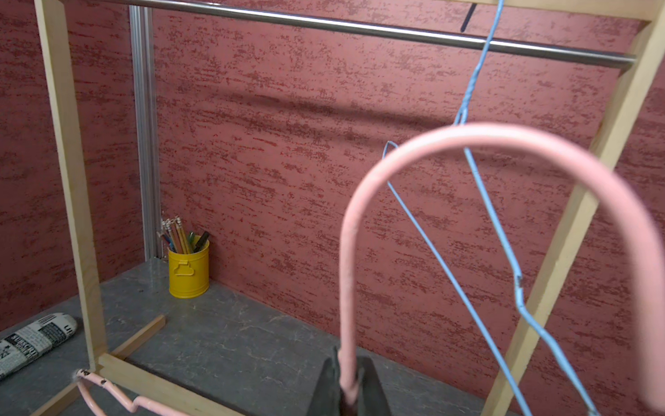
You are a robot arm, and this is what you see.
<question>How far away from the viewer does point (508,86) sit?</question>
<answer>Roughly 18.1 in</answer>
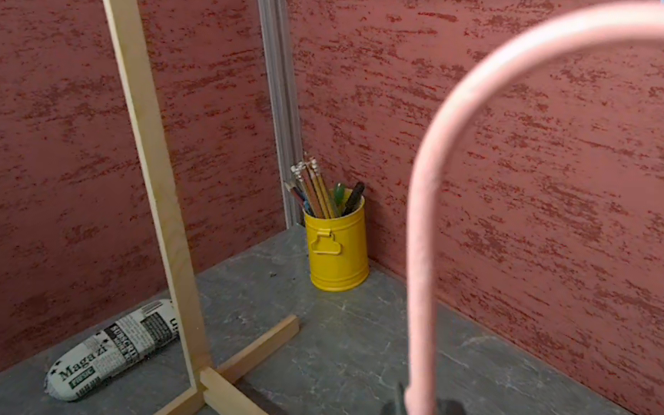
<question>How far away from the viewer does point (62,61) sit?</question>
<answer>Roughly 28.6 in</answer>
